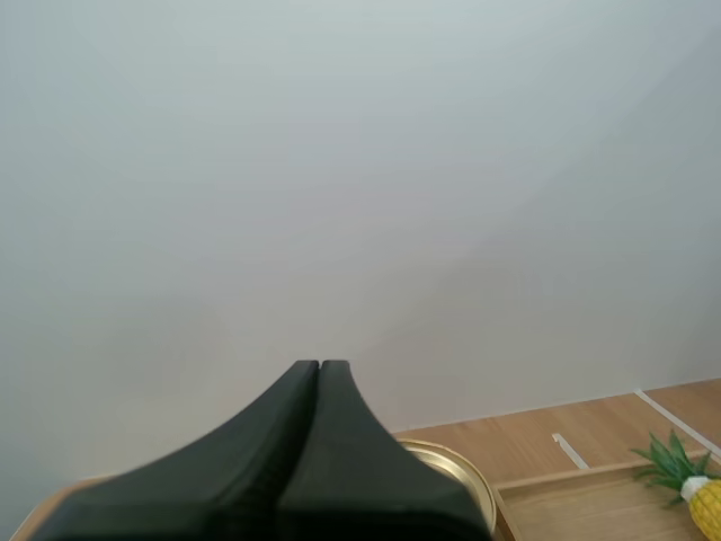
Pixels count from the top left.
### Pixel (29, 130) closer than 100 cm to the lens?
Yes.

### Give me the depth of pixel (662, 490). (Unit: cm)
~46.3 cm.

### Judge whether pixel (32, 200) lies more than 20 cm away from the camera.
Yes.

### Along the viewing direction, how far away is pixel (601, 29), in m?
~0.490 m.

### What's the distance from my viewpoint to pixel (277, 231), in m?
~0.511 m.

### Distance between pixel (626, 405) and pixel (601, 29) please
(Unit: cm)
~49.6 cm.

